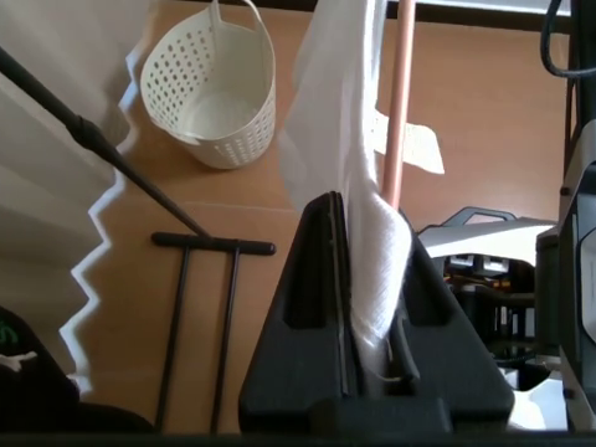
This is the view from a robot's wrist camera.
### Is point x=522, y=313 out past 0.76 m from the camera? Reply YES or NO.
YES.

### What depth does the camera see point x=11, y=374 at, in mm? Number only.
463

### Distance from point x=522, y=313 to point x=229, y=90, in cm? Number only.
112.5

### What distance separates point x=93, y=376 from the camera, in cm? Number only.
126.1

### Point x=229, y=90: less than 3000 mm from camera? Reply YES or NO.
YES.

